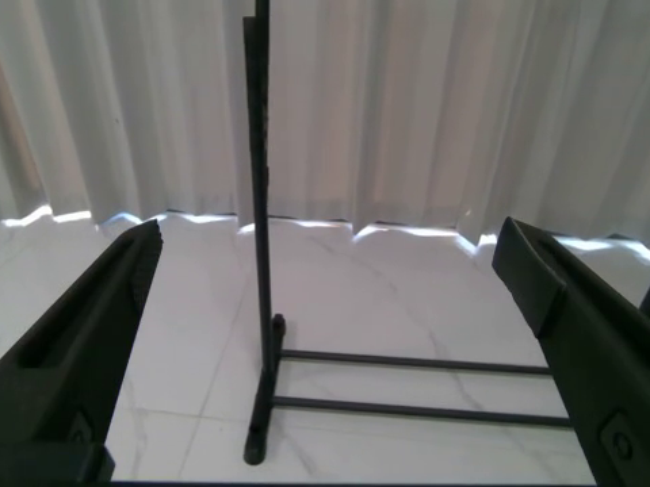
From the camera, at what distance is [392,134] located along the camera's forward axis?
4.731 feet

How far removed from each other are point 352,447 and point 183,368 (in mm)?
412

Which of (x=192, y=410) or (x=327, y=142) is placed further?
(x=327, y=142)

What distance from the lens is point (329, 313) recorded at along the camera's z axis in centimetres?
118.3

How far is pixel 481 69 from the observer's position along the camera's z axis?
4.338 feet

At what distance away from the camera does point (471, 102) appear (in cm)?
137.3

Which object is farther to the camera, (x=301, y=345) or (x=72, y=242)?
(x=72, y=242)

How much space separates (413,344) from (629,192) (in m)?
0.97

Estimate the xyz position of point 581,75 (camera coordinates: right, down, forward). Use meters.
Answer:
(0.731, -0.482, 1.297)

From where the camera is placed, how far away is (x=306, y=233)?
153.8 centimetres

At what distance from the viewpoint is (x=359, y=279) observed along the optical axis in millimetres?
1328

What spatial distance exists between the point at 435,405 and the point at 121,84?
50.91 inches

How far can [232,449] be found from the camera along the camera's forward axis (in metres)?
0.81

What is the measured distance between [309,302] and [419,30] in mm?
836

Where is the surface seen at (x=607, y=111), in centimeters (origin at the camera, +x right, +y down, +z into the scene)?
(84.2, -39.5, 136.2)

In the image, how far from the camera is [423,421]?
90.2 centimetres

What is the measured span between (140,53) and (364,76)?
0.70 meters

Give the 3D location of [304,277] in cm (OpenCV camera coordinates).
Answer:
(-6.4, 10.5, 131.2)

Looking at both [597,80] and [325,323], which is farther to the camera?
[597,80]

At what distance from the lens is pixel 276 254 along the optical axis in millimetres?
1412

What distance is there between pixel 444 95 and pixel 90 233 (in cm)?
125.0

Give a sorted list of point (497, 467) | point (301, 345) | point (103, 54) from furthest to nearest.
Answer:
point (103, 54)
point (301, 345)
point (497, 467)

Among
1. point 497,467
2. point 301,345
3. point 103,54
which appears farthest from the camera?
point 103,54
